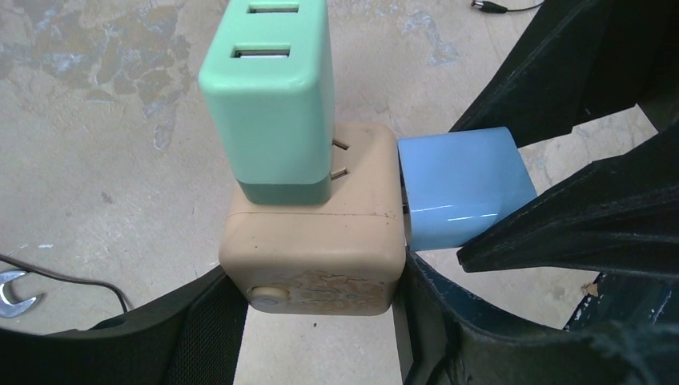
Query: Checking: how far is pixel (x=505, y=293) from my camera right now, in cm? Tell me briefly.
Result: From the viewpoint of this photo, pixel (x=505, y=293) is 30.4 centimeters away.
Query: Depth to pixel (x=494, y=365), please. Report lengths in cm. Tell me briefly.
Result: Pixel (x=494, y=365) sits 5.8 centimeters from the camera.
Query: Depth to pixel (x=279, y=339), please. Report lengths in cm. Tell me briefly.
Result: The distance from the camera to pixel (x=279, y=339) is 27.2 centimeters.
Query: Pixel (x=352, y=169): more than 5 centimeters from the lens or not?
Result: Yes.
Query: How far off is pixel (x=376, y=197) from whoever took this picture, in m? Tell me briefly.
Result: From the lens, pixel (x=376, y=197) is about 0.105 meters away.
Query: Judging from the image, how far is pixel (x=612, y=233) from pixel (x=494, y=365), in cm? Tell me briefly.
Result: Taking depth into account, pixel (x=612, y=233) and pixel (x=494, y=365) are 6.3 centimeters apart.
